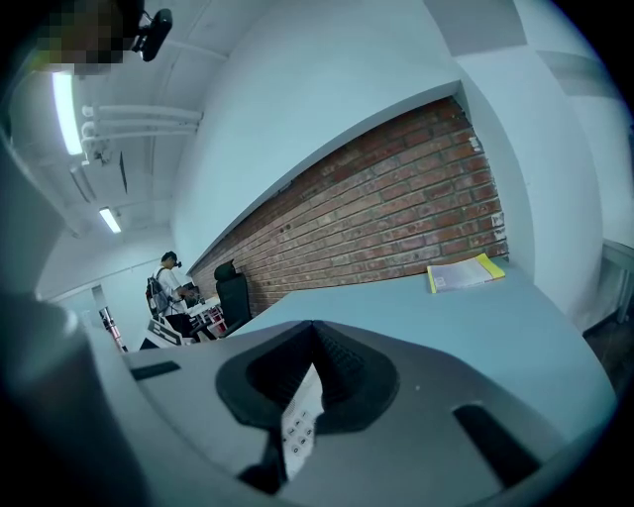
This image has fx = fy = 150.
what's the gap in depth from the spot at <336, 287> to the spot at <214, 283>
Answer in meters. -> Roughly 1.373 meters farther from the camera.
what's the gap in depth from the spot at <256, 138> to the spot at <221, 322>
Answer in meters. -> Roughly 0.981 meters farther from the camera.
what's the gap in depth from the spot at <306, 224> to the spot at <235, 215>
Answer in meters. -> Roughly 0.178 meters farther from the camera.
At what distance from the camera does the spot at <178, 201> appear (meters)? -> The depth is 2.169 meters.
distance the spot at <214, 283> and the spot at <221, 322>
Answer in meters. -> Somewhere around 0.774 meters.
